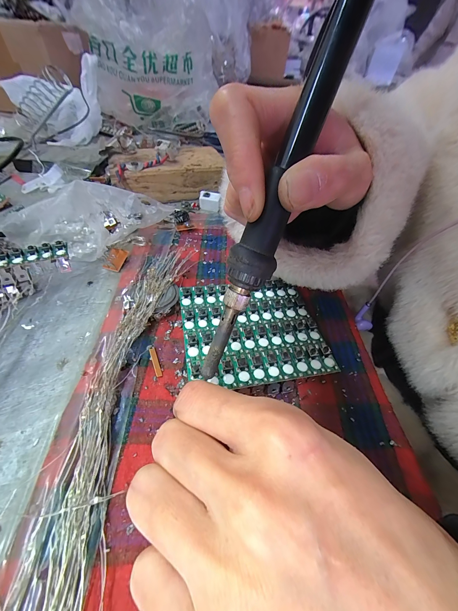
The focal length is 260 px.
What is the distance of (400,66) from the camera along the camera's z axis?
4.179 ft

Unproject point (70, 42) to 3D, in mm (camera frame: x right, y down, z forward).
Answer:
(-331, -548, 533)

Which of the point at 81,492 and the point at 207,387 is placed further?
the point at 81,492

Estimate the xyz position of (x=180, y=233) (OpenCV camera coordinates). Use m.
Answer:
(-0.052, -0.078, 0.276)

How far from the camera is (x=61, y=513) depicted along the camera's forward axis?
115 mm

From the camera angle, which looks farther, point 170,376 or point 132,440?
point 170,376

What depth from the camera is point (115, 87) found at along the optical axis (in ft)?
1.47

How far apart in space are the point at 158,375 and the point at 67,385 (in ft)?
0.19

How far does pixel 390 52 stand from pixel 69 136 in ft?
5.43

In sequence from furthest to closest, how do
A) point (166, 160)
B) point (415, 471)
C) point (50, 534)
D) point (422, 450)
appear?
point (166, 160)
point (422, 450)
point (415, 471)
point (50, 534)

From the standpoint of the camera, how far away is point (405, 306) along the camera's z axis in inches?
7.29

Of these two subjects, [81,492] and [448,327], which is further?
[448,327]

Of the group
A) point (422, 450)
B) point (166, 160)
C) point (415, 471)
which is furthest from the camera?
point (166, 160)

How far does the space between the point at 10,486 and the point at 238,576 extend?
5.22 inches

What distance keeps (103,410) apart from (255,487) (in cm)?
11.0

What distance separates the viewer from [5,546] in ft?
0.37

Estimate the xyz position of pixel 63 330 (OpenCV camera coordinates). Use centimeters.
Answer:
(-12.3, 1.9, 19.0)

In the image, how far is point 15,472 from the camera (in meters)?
0.13

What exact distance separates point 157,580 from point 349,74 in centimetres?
178.5

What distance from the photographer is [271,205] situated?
4.41 inches

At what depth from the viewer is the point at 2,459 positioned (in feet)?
0.44

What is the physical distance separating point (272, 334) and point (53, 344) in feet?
0.51

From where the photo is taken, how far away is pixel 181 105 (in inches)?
20.26
